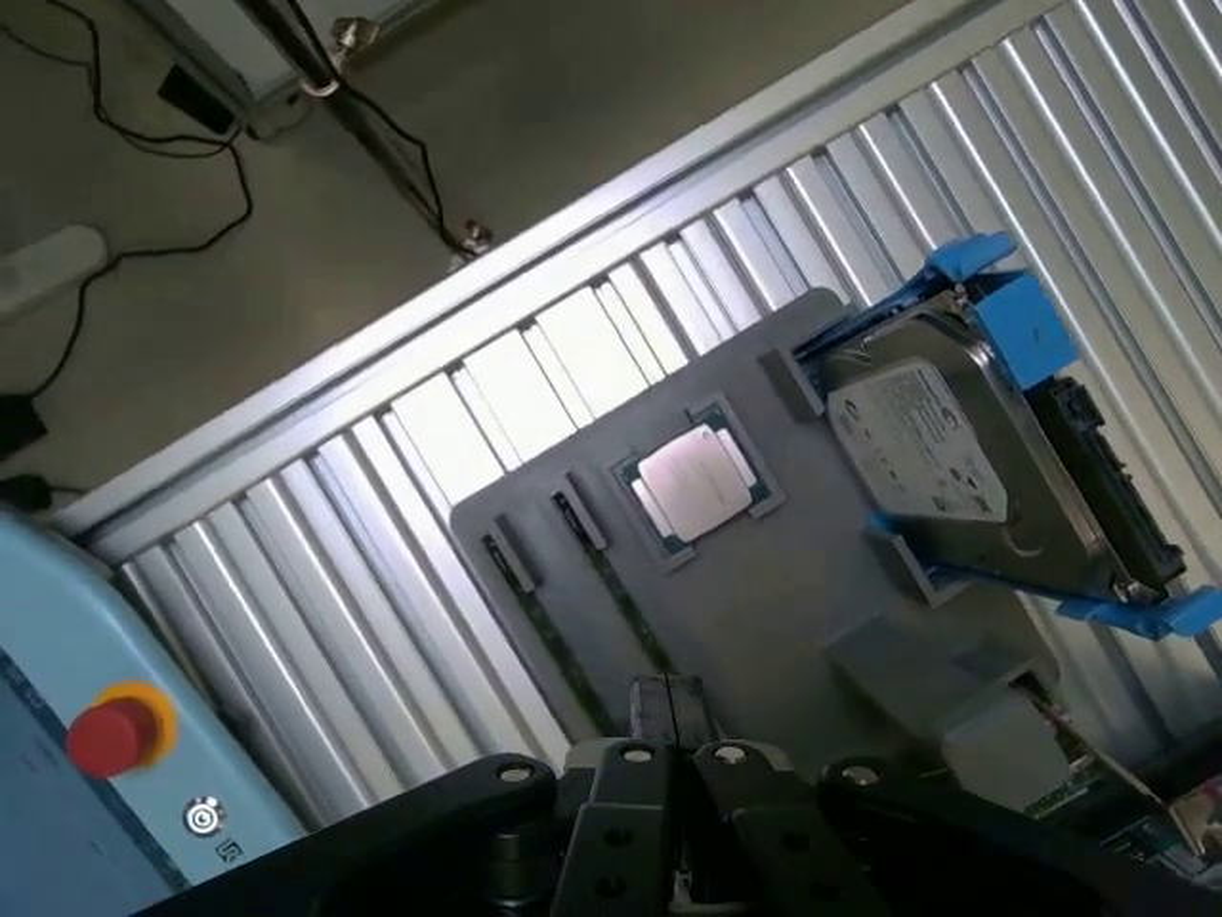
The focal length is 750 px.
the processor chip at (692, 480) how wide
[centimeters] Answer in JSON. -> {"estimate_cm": 4.8}
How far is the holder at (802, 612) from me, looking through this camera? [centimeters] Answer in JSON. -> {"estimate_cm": 34.4}
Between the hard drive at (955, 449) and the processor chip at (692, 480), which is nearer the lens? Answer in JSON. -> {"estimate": "hard drive"}
